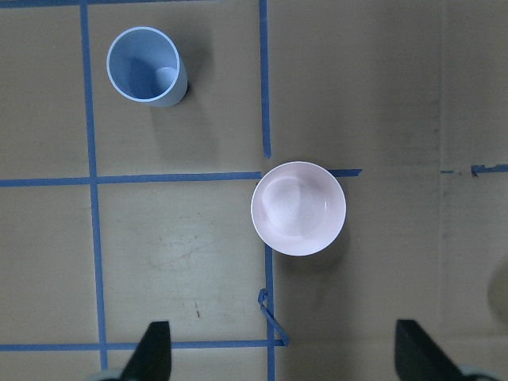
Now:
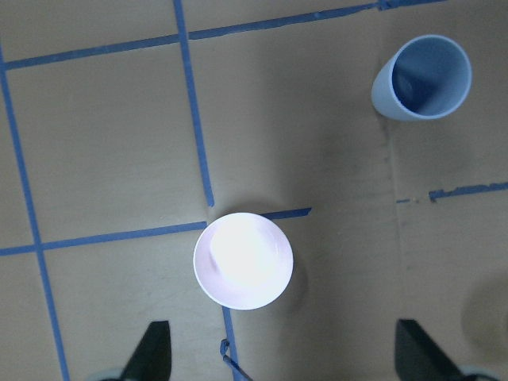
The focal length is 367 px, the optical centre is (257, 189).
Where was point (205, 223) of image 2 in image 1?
[260, 173]
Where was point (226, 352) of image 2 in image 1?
[263, 302]
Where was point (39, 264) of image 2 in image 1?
[91, 197]
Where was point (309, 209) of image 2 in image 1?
[360, 170]
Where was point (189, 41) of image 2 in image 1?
out of view
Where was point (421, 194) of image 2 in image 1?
[464, 167]
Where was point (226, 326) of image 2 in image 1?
[266, 276]
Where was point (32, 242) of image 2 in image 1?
[87, 175]
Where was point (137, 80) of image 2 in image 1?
[212, 30]
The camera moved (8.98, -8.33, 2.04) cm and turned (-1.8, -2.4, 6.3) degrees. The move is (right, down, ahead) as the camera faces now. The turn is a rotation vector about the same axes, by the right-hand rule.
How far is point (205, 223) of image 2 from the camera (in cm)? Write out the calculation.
Same point in image 1: (260, 173)
Lens distortion: small
Without the rotation = (260, 173) rotated by (1.8, 2.4, -6.3) degrees = (273, 160)
Parallax in x = 273 - 205 = 68 px
Pixels from centre = 273 - 257 = 16 px
Depth = (focal length · move right - pixels from centre · move ahead) / parallax = (367 · 8.98 - 16 · 2.04) / 68 = (3295.66 - 32.64) / 68 = 3263.02 / 68 = 48.0 cm
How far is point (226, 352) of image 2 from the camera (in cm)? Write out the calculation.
Same point in image 1: (263, 302)
Lens distortion: small
Without the rotation = (263, 302) rotated by (1.8, 2.4, -6.3) degrees = (290, 288)
Parallax in x = 290 - 226 = 64 px
Pixels from centre = 290 - 257 = 33 px
Depth = (focal length · move right - pixels from centre · move ahead) / parallax = (367 · 8.98 - 33 · 2.04) / 64 = (3295.66 - 67.32) / 64 = 3228.34 / 64 = 50.4 cm
